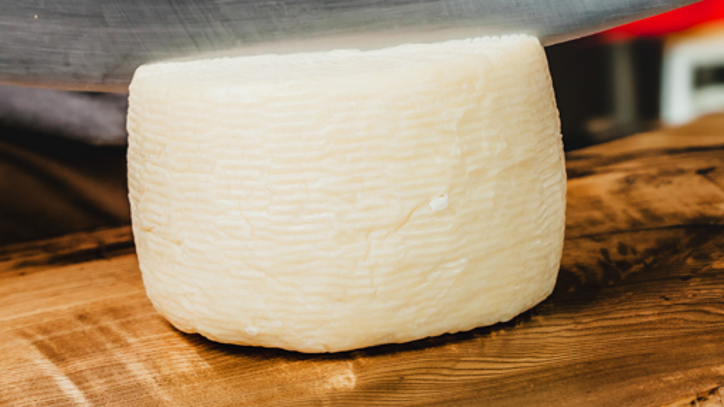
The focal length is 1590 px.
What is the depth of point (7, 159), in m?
0.797
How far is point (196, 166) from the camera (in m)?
0.568
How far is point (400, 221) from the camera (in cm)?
55.7
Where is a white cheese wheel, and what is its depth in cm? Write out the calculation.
Position in the image: (347, 190)
Opposite edges: (129, 203), (563, 179)
Apparent size = √((563 − 129)² + (203 − 179)²) = 435 px
Physical size ≈ 15.2 cm
Distance = focal length × physical size ÷ apparent size = 1590 × 15.2 ÷ 435 = 55.6 cm
